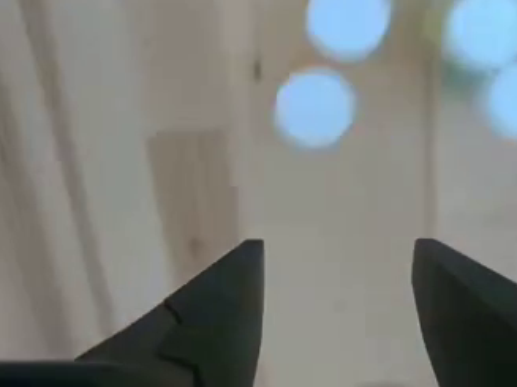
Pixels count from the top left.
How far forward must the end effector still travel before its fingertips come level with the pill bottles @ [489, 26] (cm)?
7.2
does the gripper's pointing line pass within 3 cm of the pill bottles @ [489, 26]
No.
